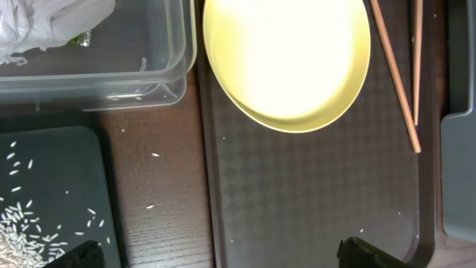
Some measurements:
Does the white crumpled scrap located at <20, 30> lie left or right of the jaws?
left
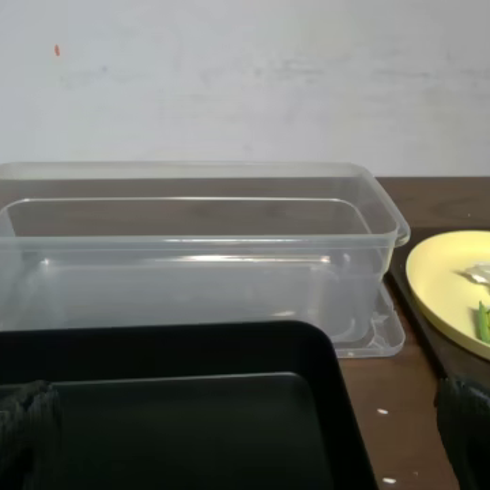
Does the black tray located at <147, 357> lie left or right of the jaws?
left
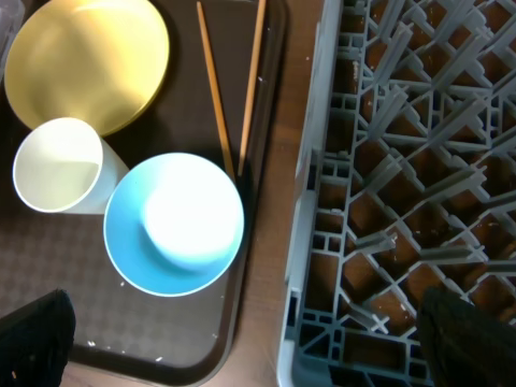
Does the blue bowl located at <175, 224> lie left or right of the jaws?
left
